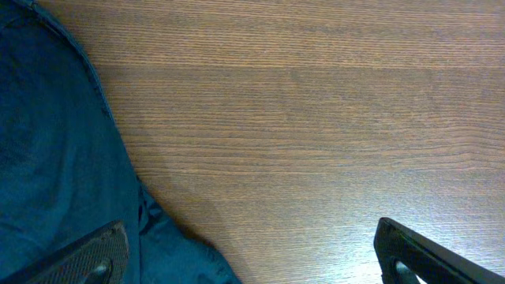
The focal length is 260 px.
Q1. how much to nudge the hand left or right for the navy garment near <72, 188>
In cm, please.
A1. Left: 14.8 centimetres.

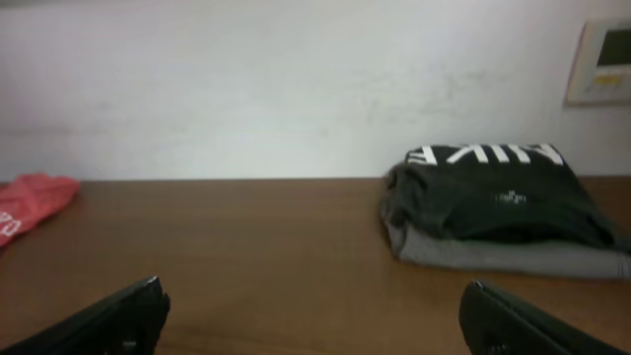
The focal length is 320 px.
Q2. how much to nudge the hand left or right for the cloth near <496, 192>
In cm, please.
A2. Right: 24.0 centimetres.

